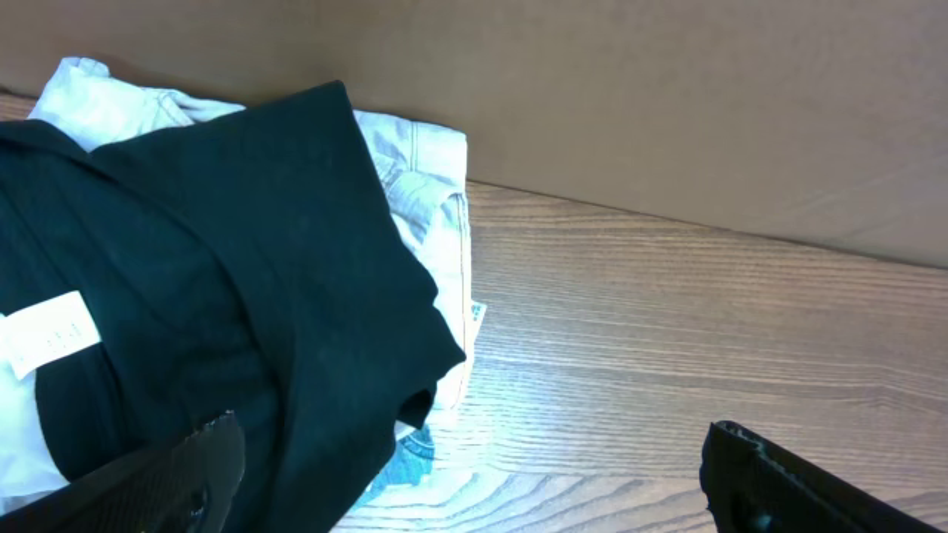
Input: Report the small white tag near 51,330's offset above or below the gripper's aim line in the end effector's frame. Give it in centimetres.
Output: Shift 4.7 centimetres down.
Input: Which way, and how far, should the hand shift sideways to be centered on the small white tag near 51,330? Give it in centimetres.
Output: About 18.9 centimetres left, I think.
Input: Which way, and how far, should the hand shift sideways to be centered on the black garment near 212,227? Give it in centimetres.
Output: About 12.9 centimetres left, I think.
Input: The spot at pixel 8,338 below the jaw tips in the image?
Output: No.
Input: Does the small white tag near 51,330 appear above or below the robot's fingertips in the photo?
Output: The small white tag near 51,330 appears above the robot's fingertips in the photo.
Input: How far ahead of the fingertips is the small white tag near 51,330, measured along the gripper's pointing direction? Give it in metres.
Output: Approx. 0.107 metres.
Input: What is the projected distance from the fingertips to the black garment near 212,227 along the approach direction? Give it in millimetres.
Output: It's 150 millimetres.
